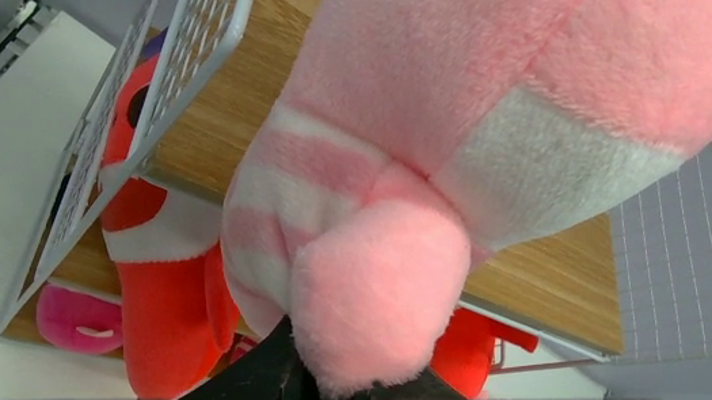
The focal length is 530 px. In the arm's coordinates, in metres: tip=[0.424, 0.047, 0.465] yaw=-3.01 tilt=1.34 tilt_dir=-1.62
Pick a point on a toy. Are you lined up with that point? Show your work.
Toy: pixel (80, 323)
Spot straight below the gripper: (339, 303)
Offset right in the picture ≈ -0.004 m
Offset up in the picture ≈ 0.063 m (measured in the arm's xy plane; from this camera angle, the point appears below the landing spot)
Picture right, in the arm's axes = (cos(yaw), sin(yaw)) = (cos(-3.01), sin(-3.01)) = (-0.991, -0.131)
Picture up, in the arm's axes = (-sin(yaw), cos(yaw)) = (0.131, -0.991)
Move = offset right × picture right + offset up × picture up = -0.004 × (-0.991, -0.131) + 0.063 × (0.131, -0.991) = (0.012, -0.062) m
New position = tip + move = (0.424, 0.047) + (0.012, -0.062) = (0.436, -0.015) m
Length of the move = √(0.012² + (-0.062)²) = 0.063 m
Lined up (within 0.02 m)? 0.063 ≥ 0.02, so no
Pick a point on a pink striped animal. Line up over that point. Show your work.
Pink striped animal: pixel (506, 72)
Spot straight below the gripper: (339, 303)
Offset right in the picture ≈ -0.025 m (measured in the arm's xy plane; from this camera angle, the point appears right of the landing spot)
Offset up in the picture ≈ 0.014 m
Picture right, in the arm's axes = (cos(yaw), sin(yaw)) = (cos(-3.01), sin(-3.01)) = (-0.991, -0.131)
Picture up, in the arm's axes = (-sin(yaw), cos(yaw)) = (0.131, -0.991)
Move = offset right × picture right + offset up × picture up = -0.025 × (-0.991, -0.131) + 0.014 × (0.131, -0.991) = (0.027, -0.011) m
New position = tip + move = (0.424, 0.047) + (0.027, -0.011) = (0.451, 0.036) m
Length of the move = √(0.027² + (-0.011)²) = 0.029 m
Lined up to begin with (within 0.02 m)? 0.029 ≥ 0.02, so no
